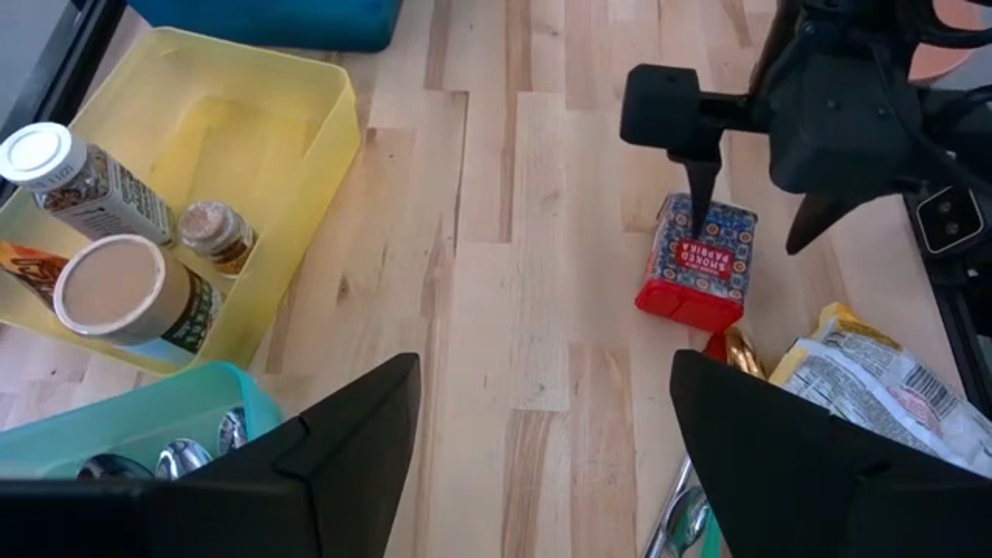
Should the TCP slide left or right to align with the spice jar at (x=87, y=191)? Left
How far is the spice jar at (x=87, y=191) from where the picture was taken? 12.7 in
